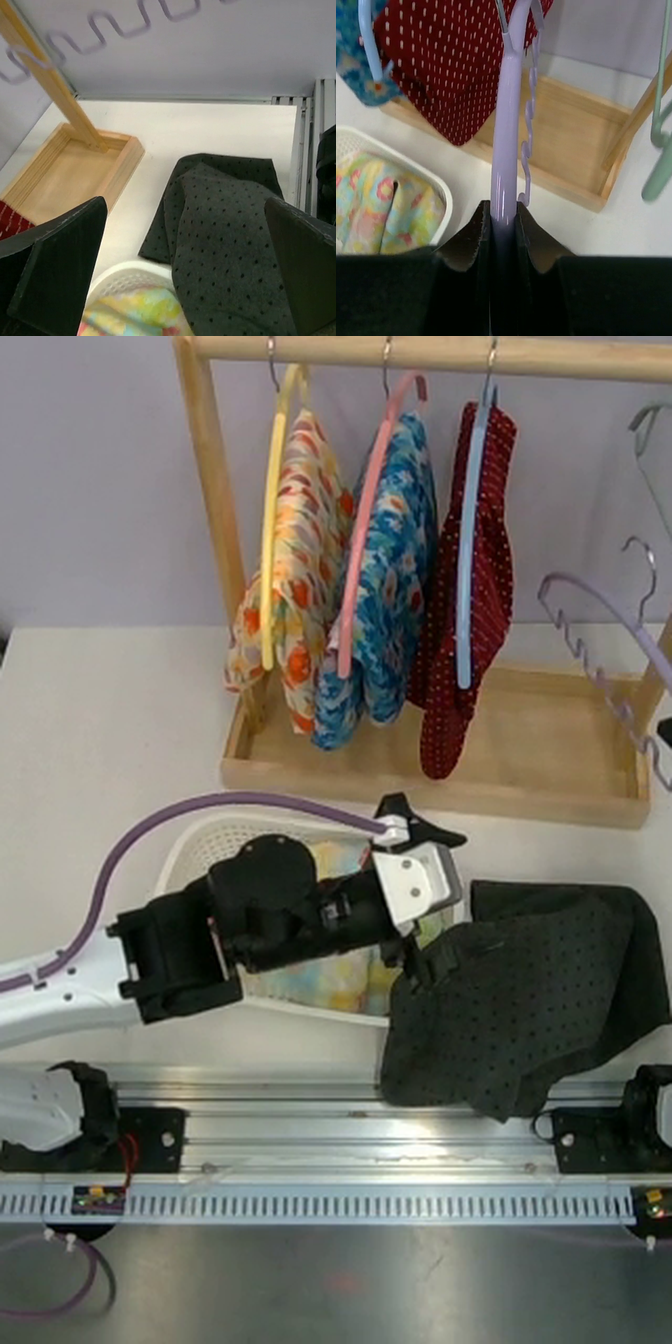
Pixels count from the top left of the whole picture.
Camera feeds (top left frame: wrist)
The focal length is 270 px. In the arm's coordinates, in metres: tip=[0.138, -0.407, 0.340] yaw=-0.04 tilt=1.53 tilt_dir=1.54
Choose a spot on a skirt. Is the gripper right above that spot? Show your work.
Skirt: at (236, 245)
Going straight down, the gripper lands at: (226, 292)
Gap right in the picture ≈ 0.016 m
Gap up in the picture ≈ 0.054 m
Picture right, in the arm's axes = (cos(yaw), sin(yaw)) = (cos(-0.04), sin(-0.04)) = (0.999, -0.040)
Picture up, in the arm's axes = (-sin(yaw), cos(yaw)) = (0.040, 0.999)
Move = gap right × picture right + gap up × picture up = 0.016 × (0.999, -0.040) + 0.054 × (0.040, 0.999) = (0.018, 0.053) m
Goal = tip + move = (0.138, -0.407) + (0.018, 0.053) = (0.156, -0.354) m
Distance to move = √(0.018² + 0.053²) = 0.056 m
Lined up (within 0.02 m)? 0.056 ≥ 0.02, so no
